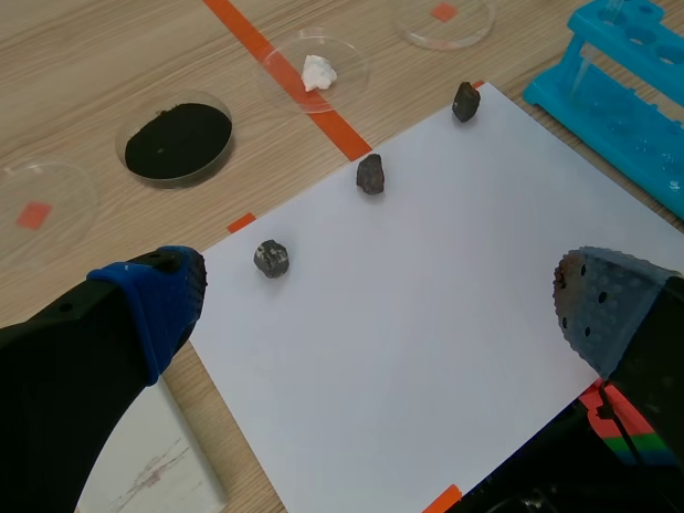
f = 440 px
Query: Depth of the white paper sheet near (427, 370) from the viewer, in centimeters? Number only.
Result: 25.0
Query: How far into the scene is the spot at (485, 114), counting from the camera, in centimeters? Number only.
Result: 34.0
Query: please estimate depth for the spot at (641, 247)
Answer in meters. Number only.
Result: 0.282
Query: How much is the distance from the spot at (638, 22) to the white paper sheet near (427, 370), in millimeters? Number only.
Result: 255
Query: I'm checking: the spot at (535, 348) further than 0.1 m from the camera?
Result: Yes
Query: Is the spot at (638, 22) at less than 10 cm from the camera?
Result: No
